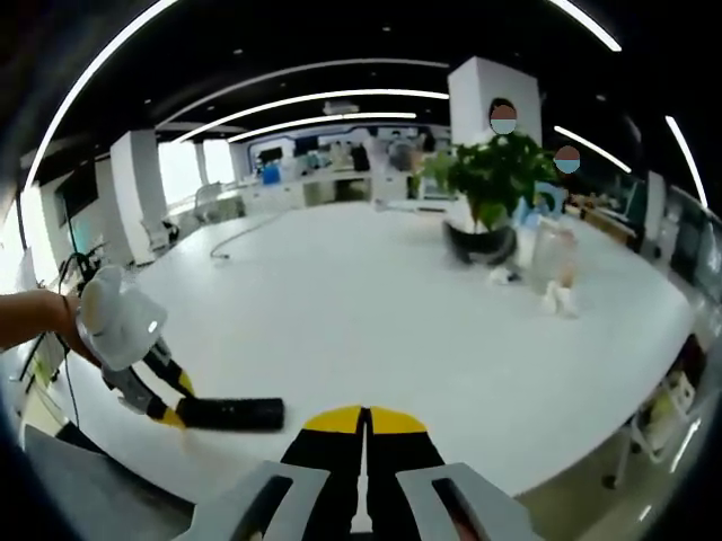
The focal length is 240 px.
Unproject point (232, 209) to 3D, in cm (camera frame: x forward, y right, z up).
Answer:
(280.0, -179.7, 114.0)

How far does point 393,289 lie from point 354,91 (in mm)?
5055

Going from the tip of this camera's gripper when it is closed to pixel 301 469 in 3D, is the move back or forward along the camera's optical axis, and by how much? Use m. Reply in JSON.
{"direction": "back", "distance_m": 0.076}

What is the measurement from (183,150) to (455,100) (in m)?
5.882

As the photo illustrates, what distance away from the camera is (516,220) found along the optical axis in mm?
428

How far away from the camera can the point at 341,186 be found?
15.491 feet

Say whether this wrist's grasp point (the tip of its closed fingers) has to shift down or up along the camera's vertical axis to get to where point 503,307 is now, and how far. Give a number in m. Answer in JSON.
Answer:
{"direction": "up", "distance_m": 0.029}

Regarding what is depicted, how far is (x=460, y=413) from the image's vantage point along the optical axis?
0.214m

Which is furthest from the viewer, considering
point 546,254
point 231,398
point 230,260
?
point 230,260

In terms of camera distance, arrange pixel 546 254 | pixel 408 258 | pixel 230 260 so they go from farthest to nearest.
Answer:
pixel 230 260, pixel 408 258, pixel 546 254

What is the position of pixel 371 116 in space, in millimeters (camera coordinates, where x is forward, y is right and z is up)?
(4600, 203, 4206)

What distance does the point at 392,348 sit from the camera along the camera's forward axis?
0.305 meters

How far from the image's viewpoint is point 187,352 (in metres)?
0.305

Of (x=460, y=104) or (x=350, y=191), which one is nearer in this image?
(x=460, y=104)

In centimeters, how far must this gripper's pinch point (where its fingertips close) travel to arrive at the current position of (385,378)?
14.6

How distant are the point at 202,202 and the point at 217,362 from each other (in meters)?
3.176

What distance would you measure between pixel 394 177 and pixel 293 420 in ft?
9.018

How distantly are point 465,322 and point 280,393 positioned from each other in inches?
10.79

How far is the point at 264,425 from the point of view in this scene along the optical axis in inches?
8.05

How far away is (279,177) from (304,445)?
11.981 ft

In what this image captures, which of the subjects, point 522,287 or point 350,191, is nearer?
point 522,287

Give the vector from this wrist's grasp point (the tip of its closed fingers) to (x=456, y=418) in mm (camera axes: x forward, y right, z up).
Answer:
(81, 85, -77)

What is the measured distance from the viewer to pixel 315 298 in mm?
418

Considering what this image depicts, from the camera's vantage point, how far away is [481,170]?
429 millimetres

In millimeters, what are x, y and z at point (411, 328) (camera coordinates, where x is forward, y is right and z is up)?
(335, 69, -53)

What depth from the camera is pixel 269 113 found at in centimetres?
412.8

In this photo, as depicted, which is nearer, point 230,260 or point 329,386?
point 329,386
